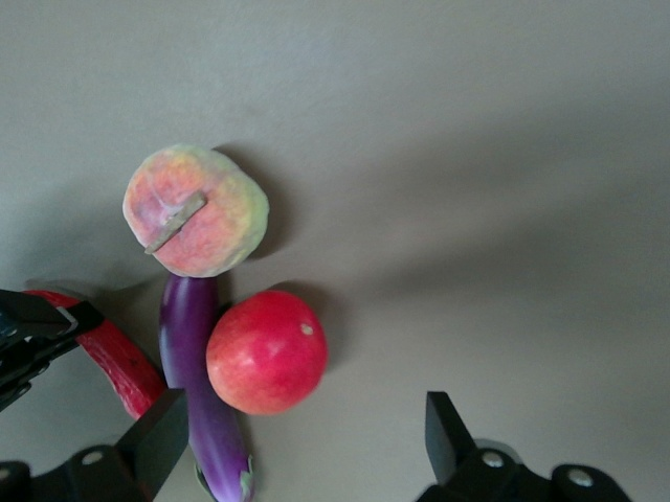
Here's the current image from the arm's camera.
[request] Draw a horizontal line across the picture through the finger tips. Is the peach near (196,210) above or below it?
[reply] Above.
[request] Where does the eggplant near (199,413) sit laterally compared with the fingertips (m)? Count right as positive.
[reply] -0.088
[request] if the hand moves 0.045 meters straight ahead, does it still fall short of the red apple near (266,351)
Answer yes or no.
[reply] Yes.
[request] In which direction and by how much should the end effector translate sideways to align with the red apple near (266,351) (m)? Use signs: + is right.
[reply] -0.030
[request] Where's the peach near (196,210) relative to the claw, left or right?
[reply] left
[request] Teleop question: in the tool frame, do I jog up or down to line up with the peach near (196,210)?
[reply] up
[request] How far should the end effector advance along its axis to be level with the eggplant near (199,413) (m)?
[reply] 0.120
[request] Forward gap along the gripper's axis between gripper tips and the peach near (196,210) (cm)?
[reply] 5.9
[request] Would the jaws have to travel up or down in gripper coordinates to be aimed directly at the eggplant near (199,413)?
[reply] down
